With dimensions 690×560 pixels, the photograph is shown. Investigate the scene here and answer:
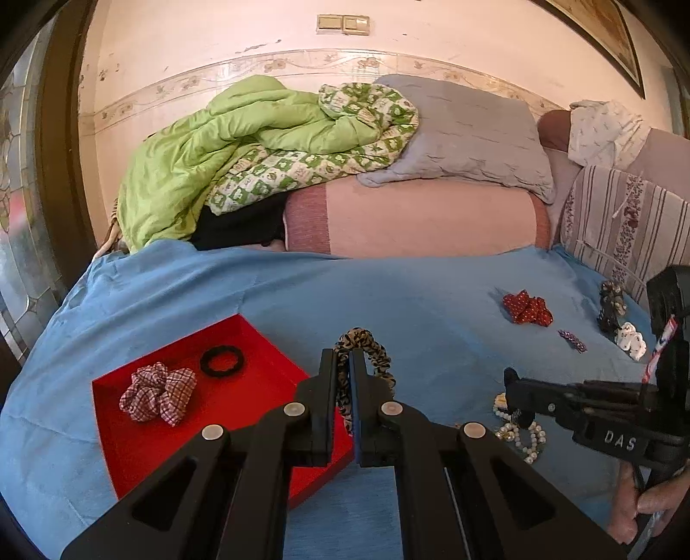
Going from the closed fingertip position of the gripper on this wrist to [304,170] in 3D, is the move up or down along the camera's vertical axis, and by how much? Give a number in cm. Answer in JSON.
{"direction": "up", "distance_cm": 30.1}

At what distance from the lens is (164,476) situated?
0.04 m

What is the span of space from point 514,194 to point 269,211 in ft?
2.30

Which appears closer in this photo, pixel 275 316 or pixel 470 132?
pixel 275 316

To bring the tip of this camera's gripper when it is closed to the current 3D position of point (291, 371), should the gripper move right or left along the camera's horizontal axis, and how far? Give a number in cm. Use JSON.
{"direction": "left", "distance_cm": 5.7}

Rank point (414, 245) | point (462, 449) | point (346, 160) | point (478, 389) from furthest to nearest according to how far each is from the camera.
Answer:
point (414, 245), point (346, 160), point (478, 389), point (462, 449)

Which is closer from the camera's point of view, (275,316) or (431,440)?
(431,440)

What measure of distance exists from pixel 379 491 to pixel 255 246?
1.889 feet

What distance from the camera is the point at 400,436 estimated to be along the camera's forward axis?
0.215 feet

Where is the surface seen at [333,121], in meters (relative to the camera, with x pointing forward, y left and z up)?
(0.571, 0.024, 0.416)

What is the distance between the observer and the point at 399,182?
0.60m

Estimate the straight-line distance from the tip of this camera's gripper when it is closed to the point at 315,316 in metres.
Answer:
0.28

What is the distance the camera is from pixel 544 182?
62.2 cm

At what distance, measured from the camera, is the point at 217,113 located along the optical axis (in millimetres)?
528

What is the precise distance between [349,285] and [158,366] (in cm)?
35.0

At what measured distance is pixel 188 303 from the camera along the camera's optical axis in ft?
1.31

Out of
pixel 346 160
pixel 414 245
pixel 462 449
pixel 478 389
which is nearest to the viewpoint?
pixel 462 449

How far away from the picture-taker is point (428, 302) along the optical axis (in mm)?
444

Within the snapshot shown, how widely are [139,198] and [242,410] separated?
1.940 feet

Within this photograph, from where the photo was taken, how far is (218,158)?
545mm

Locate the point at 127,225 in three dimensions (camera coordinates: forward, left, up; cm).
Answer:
(50.2, 55.5, 16.0)

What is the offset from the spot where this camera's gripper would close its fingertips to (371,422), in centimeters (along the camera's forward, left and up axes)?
(-5.8, -0.9, -0.6)

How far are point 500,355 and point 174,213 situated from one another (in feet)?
2.30

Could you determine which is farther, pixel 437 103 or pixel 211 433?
pixel 437 103

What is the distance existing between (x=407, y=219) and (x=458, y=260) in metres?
0.16

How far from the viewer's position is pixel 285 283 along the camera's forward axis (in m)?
0.48

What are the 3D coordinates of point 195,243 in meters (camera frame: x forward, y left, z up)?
(0.564, 0.357, 0.107)
